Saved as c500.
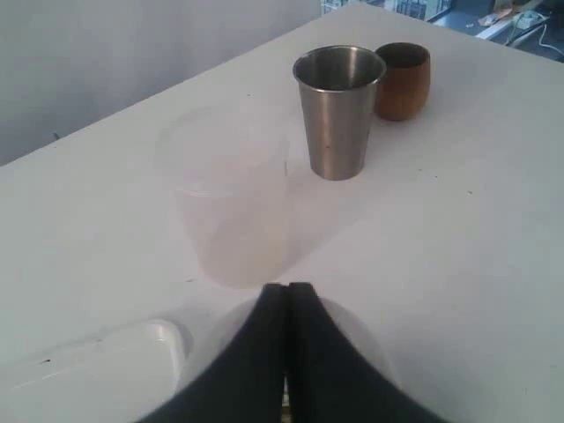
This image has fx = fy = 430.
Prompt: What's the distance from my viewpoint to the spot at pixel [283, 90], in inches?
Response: Roughly 25.4 inches.

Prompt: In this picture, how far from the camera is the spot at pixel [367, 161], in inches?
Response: Roughly 19.9 inches.

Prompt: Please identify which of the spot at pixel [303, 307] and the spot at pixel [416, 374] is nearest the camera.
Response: The spot at pixel [303, 307].

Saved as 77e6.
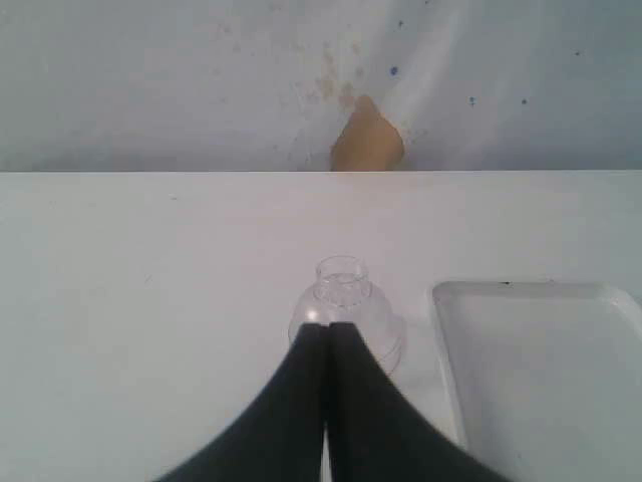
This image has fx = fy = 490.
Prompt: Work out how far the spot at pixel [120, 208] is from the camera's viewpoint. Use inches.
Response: Roughly 24.8 inches.

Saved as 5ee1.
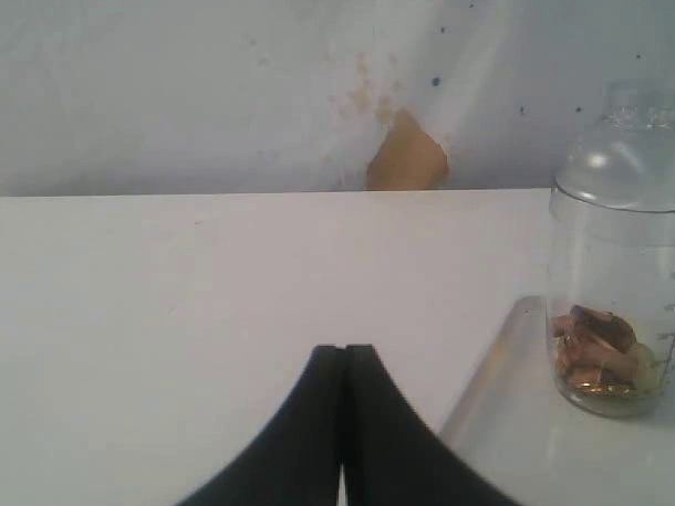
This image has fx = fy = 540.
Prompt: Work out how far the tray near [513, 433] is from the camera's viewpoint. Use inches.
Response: Roughly 13.8 inches.

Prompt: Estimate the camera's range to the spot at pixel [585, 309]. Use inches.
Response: Roughly 13.3 inches.

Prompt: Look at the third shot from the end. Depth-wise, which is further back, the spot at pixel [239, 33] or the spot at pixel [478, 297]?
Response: The spot at pixel [239, 33].

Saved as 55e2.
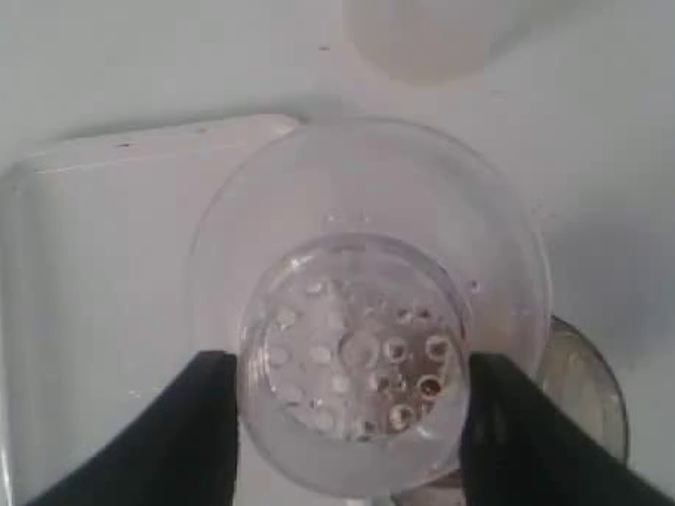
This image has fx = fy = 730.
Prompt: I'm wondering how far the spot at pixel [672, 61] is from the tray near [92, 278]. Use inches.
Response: Roughly 13.9 inches.

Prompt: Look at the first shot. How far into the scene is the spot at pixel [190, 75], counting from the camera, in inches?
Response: Roughly 29.2 inches.

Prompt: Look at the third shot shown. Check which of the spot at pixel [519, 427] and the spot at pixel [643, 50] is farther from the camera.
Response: The spot at pixel [643, 50].

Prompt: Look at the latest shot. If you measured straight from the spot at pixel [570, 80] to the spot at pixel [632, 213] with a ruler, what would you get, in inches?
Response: Roughly 3.3 inches.

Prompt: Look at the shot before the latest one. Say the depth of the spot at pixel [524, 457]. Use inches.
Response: Roughly 13.2 inches.

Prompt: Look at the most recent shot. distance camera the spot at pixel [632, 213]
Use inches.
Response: Roughly 16.2 inches.

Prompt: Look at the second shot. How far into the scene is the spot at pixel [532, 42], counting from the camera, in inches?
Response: Roughly 25.6 inches.

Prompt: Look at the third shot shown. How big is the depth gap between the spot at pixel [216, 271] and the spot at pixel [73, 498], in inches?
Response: Roughly 9.2 inches.

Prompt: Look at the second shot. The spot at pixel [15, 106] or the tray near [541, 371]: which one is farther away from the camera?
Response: The spot at pixel [15, 106].

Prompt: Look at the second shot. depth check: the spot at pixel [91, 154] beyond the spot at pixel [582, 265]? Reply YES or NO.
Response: YES.

